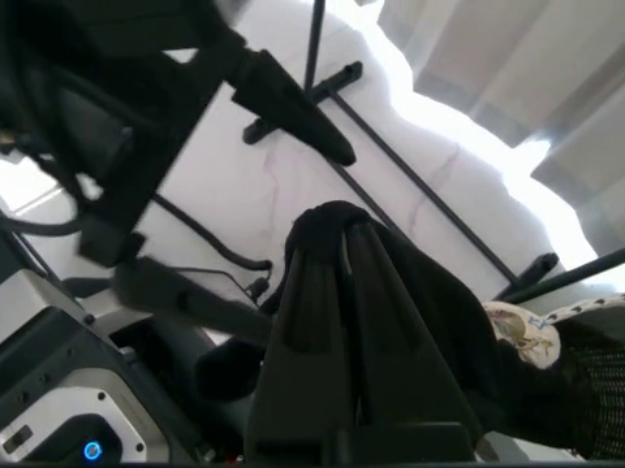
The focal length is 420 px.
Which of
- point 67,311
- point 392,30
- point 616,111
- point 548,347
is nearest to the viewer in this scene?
point 67,311

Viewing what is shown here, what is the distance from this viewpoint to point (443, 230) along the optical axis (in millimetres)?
1074

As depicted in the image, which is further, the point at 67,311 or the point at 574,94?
the point at 574,94

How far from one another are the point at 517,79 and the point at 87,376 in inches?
40.84

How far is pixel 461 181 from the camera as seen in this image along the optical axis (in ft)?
3.688

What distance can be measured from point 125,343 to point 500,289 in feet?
2.760

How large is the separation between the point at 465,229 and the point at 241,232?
56.0cm

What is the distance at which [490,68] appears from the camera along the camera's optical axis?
40.01 inches

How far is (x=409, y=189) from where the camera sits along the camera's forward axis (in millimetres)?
1104

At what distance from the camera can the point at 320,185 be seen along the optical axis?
108.2 cm

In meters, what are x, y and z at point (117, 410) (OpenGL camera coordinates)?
(-0.181, -0.164, -0.383)

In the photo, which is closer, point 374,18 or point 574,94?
point 574,94

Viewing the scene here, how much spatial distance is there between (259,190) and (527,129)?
2.230 ft

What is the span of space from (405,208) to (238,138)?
0.468m

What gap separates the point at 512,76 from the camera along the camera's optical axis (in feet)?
3.250

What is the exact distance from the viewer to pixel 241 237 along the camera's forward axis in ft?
3.283

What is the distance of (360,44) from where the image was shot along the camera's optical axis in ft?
4.074

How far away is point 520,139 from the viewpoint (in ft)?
3.572

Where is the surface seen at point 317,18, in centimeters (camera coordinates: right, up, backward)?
(0.8, 45.3, -88.4)

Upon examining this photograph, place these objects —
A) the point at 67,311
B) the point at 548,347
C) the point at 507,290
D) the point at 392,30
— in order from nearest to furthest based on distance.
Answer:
the point at 67,311 → the point at 548,347 → the point at 507,290 → the point at 392,30

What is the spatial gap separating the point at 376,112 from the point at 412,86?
0.124m

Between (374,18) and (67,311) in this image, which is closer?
(67,311)

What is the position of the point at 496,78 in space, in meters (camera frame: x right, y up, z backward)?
(0.441, 0.374, -1.024)
